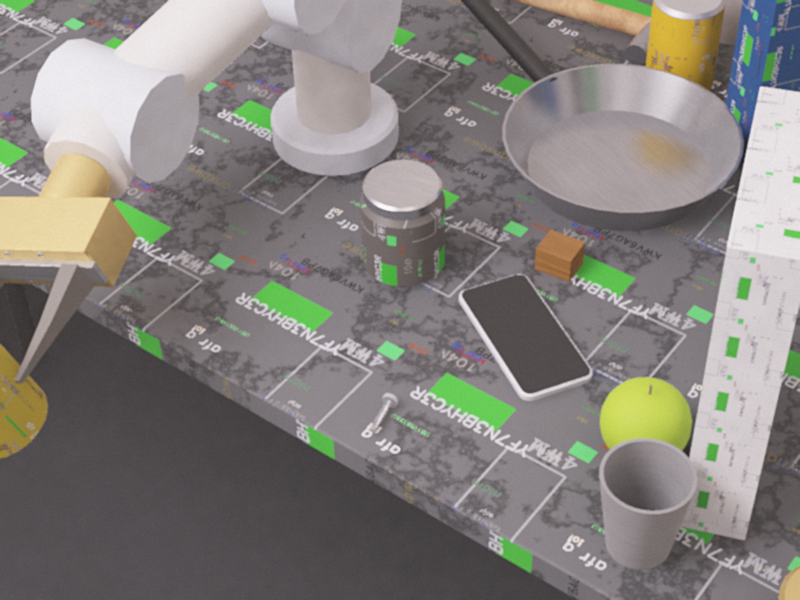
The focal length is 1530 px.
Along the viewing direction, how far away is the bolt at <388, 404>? approximately 133 centimetres
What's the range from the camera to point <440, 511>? approximately 127 centimetres
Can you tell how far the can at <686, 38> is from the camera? approximately 159 centimetres
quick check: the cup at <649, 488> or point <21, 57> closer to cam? the cup at <649, 488>
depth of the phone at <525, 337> approximately 138 centimetres
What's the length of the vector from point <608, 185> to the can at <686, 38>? approximately 18 centimetres
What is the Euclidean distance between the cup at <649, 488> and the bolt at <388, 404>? approximately 24 centimetres
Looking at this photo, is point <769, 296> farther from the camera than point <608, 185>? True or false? false
